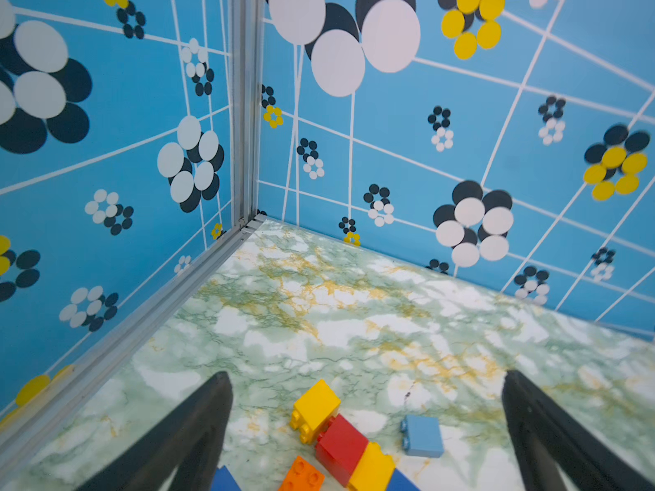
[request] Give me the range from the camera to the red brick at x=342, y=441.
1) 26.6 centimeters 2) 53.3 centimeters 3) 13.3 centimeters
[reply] 1
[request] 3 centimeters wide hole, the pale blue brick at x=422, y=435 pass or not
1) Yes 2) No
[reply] 2
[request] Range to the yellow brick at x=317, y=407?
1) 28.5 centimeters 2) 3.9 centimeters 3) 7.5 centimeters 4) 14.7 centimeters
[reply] 1
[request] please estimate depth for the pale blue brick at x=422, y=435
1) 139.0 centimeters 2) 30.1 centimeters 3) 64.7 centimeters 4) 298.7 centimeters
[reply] 2
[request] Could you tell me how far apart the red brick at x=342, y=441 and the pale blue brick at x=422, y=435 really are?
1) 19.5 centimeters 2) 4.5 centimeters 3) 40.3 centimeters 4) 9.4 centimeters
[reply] 4
